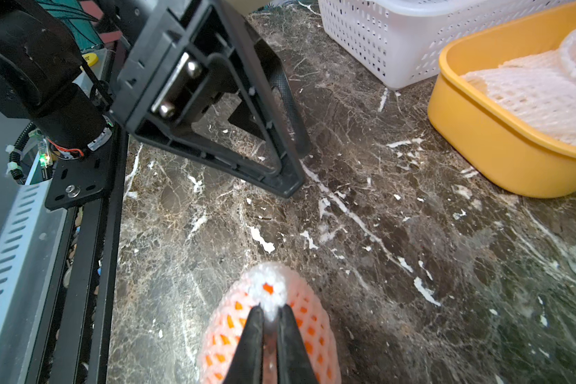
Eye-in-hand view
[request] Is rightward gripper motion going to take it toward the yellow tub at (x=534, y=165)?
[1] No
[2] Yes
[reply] 2
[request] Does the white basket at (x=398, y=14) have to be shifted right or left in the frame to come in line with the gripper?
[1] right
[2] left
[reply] 2
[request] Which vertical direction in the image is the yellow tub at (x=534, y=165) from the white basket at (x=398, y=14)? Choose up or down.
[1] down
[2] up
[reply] 1
